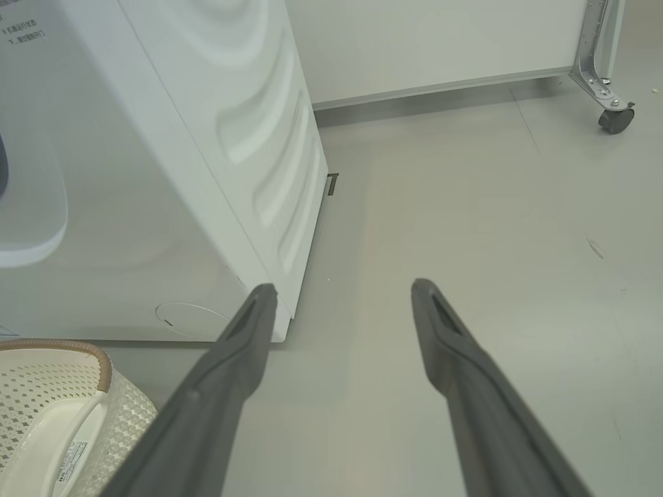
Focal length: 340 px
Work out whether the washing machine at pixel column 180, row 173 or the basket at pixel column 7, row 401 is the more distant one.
Depth comparison of the washing machine at pixel column 180, row 173 and the basket at pixel column 7, row 401: the farther is the basket.
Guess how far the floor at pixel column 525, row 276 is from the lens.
The picture puts the floor at pixel column 525, row 276 at a depth of 50.5 cm.
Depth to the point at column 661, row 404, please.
From the lens, the point at column 661, row 404 is about 35.5 cm away.
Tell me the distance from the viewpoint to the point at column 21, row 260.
In camera coordinates, the point at column 21, row 260 has a depth of 41.3 cm.
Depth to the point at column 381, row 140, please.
From the lens, the point at column 381, row 140 is about 85.3 cm away.
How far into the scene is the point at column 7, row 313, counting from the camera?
The point at column 7, row 313 is at a depth of 53.5 cm.
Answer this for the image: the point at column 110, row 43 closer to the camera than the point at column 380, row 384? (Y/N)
Y
